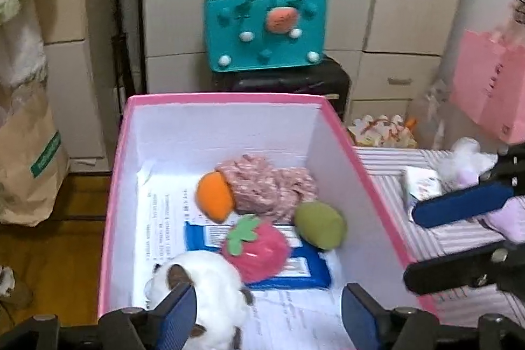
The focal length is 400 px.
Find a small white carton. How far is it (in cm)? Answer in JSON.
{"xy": [422, 186], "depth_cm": 46.8}
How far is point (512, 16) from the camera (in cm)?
90.8
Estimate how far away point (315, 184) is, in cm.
43.8
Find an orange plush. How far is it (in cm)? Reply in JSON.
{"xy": [215, 197], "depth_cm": 40.0}
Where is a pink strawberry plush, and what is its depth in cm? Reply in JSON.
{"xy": [256, 248], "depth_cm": 32.3}
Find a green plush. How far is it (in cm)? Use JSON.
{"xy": [320, 225], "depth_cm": 37.0}
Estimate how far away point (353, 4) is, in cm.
110.2
